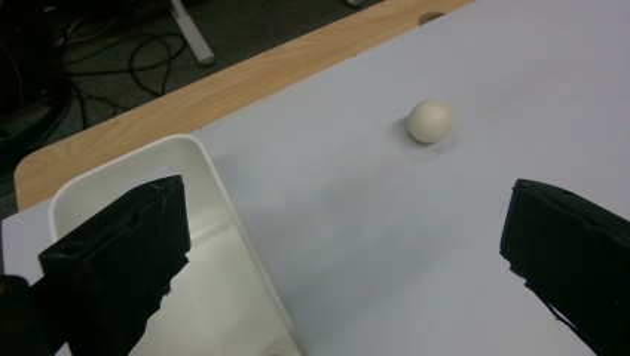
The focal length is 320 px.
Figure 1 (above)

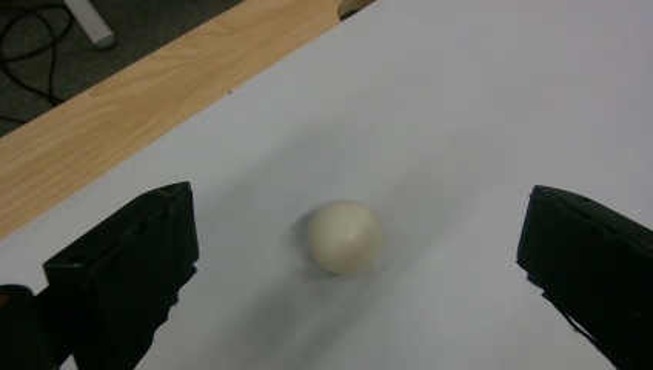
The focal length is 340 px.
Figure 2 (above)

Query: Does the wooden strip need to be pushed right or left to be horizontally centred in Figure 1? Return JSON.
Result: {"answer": "right"}
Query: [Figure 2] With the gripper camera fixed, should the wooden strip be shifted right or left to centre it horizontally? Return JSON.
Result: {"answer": "right"}
